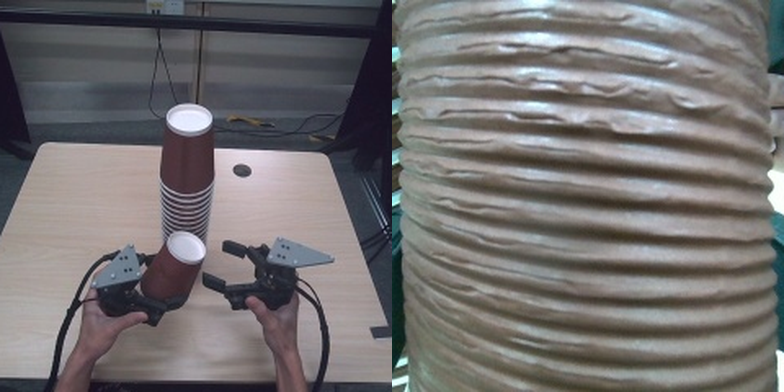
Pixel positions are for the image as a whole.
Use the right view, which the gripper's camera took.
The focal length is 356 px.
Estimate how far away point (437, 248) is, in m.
0.06
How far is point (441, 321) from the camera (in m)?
0.06
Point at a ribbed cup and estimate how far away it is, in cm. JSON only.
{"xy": [582, 203], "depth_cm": 5.2}
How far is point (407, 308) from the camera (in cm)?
6.8
